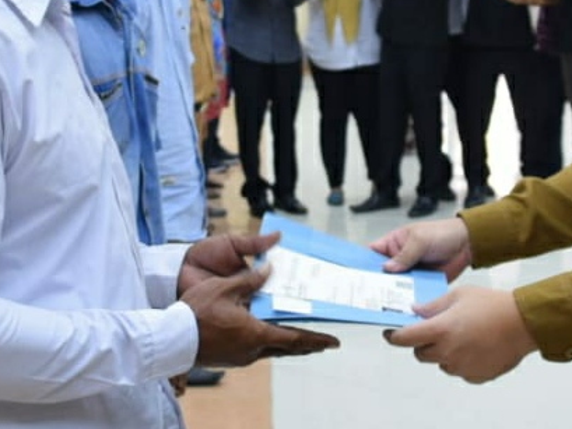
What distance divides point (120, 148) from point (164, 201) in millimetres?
625

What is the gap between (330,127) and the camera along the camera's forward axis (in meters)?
6.82

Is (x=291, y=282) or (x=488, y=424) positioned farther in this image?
(x=488, y=424)

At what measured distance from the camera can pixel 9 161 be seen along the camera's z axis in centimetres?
139

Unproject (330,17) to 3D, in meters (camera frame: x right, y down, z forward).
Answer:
(0.22, -1.00, 6.76)

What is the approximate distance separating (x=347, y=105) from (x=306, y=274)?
17.3 ft

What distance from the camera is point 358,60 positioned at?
673cm

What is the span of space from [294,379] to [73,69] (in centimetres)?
289

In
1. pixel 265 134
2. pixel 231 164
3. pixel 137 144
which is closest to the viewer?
pixel 137 144

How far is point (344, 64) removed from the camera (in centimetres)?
674

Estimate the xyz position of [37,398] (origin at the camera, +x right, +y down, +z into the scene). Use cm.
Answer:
(-24, 18, 139)

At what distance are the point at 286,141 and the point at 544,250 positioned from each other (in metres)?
4.75

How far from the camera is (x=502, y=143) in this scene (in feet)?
28.5

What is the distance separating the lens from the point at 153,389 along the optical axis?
1.62m

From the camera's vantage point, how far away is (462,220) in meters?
1.85

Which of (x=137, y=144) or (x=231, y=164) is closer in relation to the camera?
(x=137, y=144)

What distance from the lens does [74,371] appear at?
54.3 inches

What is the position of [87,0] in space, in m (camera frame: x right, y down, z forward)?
(-0.34, -0.37, 2.37)

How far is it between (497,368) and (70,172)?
0.52 metres

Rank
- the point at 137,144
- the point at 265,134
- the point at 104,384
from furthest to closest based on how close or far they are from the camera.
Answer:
the point at 265,134 > the point at 137,144 > the point at 104,384

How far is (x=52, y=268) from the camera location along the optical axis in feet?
4.70

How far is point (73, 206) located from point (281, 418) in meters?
2.63

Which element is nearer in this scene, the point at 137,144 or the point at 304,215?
the point at 137,144
